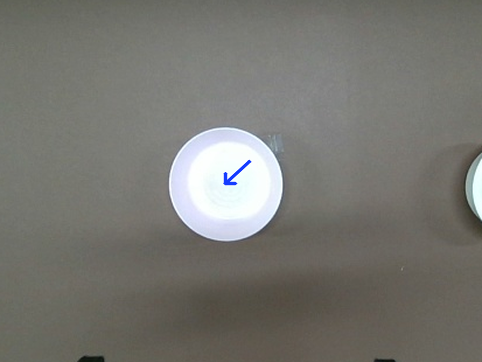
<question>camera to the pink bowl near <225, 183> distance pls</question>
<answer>Depth: 20.5 inches.</answer>
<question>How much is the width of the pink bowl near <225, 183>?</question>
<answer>I'd estimate 5.0 inches.</answer>
